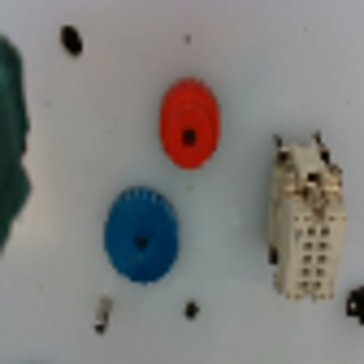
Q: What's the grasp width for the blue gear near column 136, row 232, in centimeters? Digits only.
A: 5.7
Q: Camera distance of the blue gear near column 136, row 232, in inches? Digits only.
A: 10.2
